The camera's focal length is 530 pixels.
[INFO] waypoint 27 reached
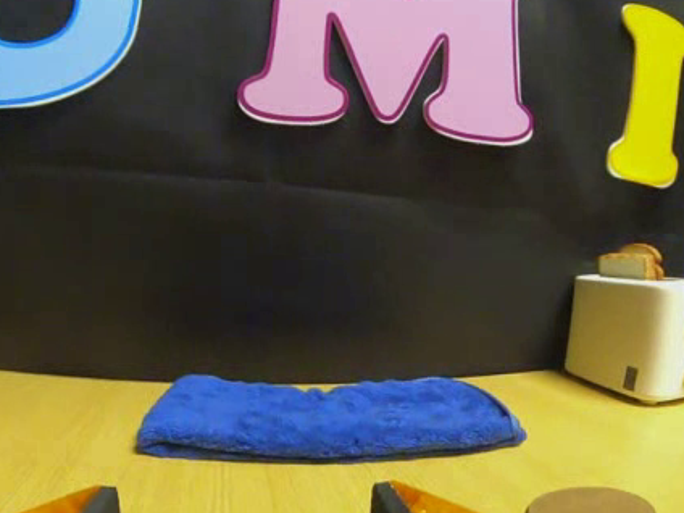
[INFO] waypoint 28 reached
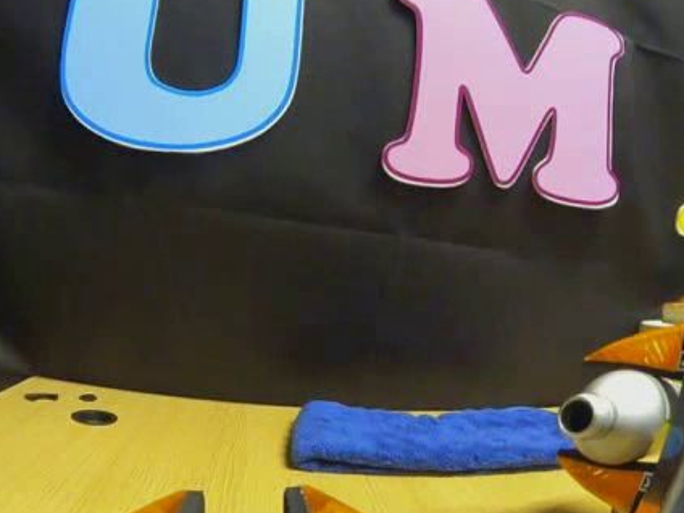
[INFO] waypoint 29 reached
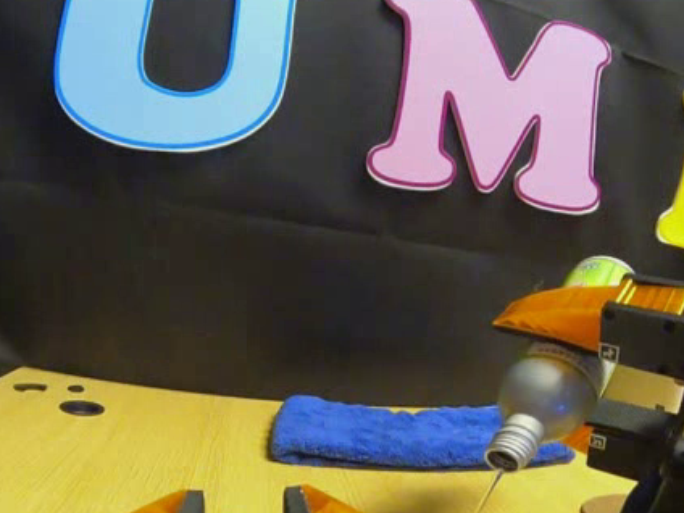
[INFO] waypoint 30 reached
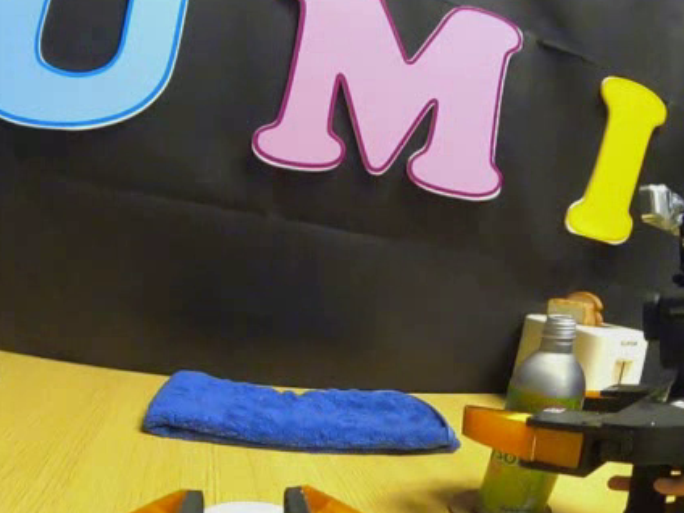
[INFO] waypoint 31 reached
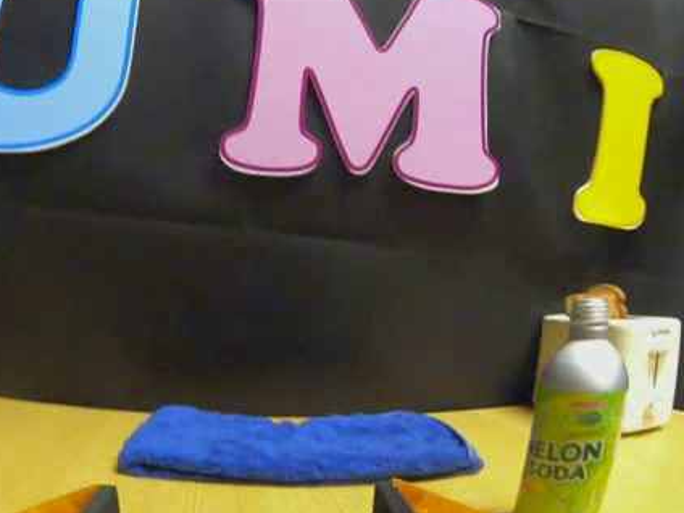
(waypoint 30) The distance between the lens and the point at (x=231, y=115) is 0.595 metres.
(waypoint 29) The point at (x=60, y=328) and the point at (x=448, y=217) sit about 0.529 metres from each other.
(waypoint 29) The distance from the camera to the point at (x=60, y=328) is 0.593 metres.
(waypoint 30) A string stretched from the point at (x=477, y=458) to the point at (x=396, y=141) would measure 0.448 metres.
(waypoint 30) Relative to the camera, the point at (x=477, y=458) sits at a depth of 0.524 metres.
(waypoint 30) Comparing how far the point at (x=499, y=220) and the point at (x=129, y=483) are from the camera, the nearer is the point at (x=129, y=483).
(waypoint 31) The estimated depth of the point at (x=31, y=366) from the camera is 0.525 metres.
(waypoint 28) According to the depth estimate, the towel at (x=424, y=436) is 0.531 metres from the camera.
